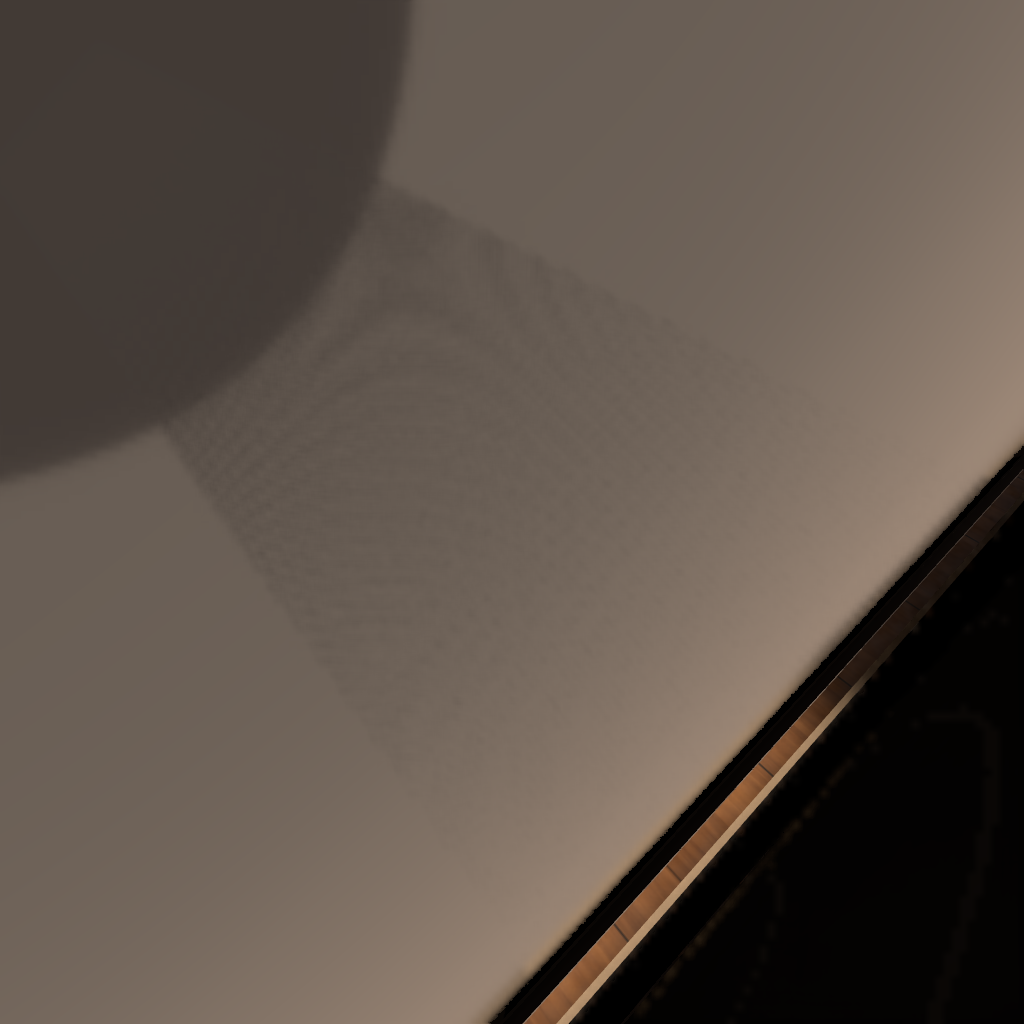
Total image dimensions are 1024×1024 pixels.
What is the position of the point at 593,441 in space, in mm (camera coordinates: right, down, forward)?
(13, -11, 99)

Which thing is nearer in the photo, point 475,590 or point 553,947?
point 475,590

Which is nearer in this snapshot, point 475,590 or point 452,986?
point 475,590

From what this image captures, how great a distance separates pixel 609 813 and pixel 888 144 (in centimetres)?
32.2

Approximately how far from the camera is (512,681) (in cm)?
13.4

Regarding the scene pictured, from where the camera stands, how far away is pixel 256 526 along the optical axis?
6.4cm

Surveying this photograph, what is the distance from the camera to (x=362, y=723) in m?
0.102

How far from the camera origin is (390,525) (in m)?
0.078

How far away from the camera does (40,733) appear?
6.1 centimetres

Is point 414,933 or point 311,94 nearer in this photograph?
point 311,94

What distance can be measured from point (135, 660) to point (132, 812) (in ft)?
0.088

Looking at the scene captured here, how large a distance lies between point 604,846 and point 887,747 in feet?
1.697

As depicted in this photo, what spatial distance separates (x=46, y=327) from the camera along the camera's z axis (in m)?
0.042

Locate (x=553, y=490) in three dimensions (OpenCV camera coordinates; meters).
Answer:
(0.007, -0.003, 0.099)

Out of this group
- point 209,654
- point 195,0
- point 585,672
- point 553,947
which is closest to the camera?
point 195,0

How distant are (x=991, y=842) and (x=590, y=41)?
0.281 meters

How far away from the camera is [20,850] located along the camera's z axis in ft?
0.223

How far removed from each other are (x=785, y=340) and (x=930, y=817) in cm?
31.7

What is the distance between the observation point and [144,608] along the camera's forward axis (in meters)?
0.060

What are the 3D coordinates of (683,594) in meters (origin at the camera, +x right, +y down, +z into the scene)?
(0.051, 0.024, 0.184)

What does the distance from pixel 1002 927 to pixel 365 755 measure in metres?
0.182

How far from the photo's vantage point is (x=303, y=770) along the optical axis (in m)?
0.098

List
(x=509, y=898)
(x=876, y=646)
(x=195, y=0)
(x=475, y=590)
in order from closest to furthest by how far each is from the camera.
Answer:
(x=195, y=0), (x=475, y=590), (x=509, y=898), (x=876, y=646)
